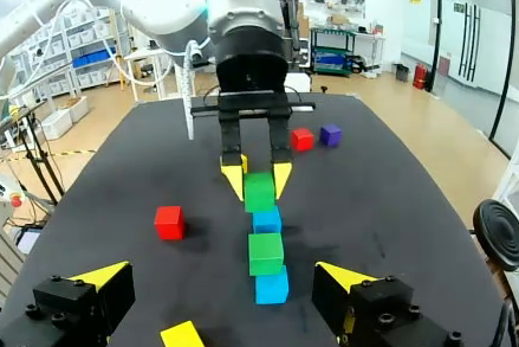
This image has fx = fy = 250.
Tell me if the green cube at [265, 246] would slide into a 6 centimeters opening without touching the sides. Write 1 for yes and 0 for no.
1
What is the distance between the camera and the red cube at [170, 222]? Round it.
About 29 centimeters.
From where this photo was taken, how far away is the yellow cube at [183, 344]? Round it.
17 centimeters or so.
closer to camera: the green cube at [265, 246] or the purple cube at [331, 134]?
The closer one is the green cube.
